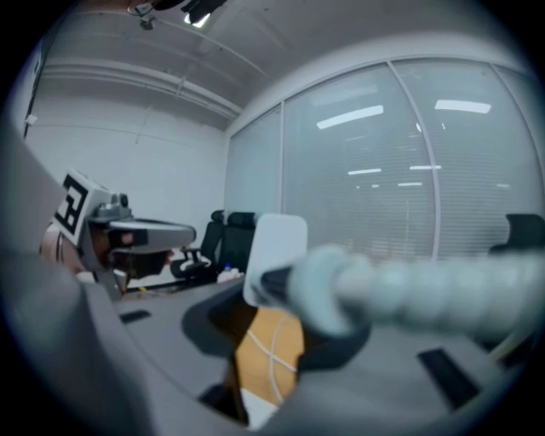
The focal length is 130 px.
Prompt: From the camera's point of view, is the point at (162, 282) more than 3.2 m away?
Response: No

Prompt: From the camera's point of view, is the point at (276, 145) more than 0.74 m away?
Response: Yes

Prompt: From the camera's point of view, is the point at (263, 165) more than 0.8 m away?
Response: Yes

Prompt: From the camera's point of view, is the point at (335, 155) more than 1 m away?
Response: No

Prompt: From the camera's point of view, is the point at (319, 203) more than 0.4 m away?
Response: Yes

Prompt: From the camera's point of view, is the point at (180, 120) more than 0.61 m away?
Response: Yes

